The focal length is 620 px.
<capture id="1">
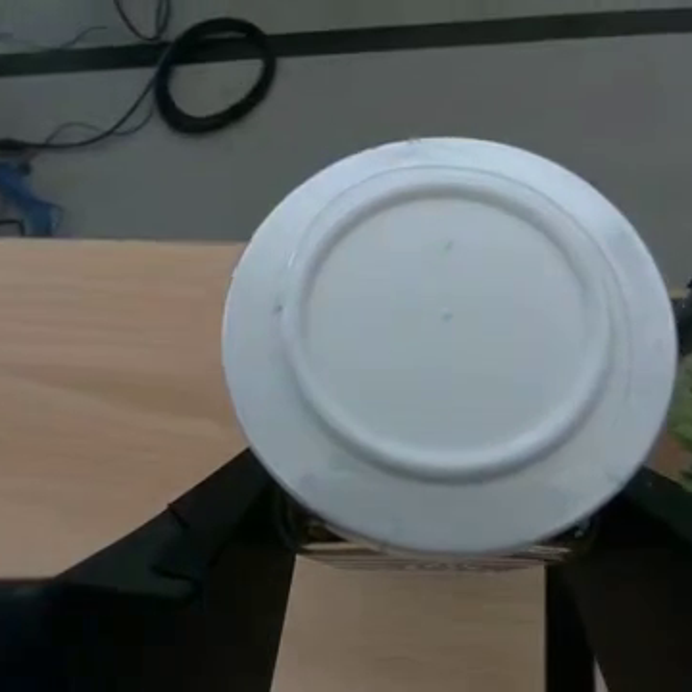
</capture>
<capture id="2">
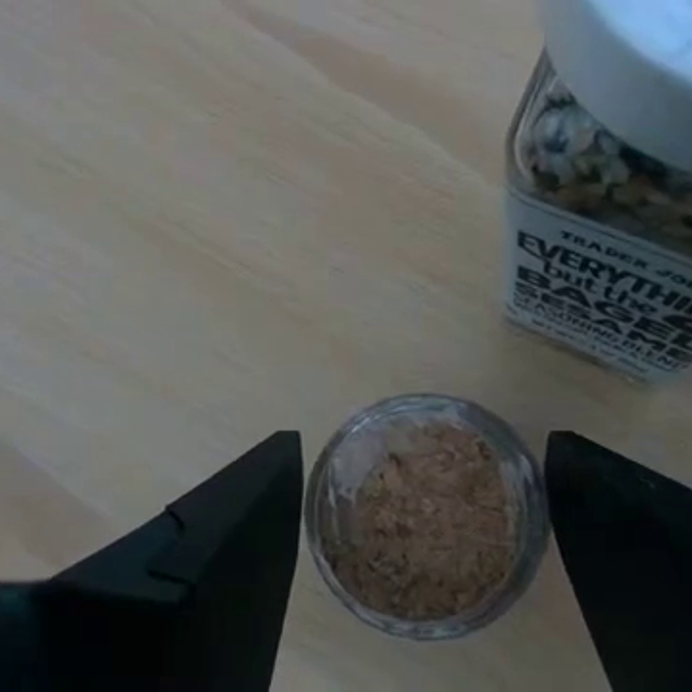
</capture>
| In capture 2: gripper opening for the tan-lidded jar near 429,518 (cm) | 4 |
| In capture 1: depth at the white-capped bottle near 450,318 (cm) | 6 |
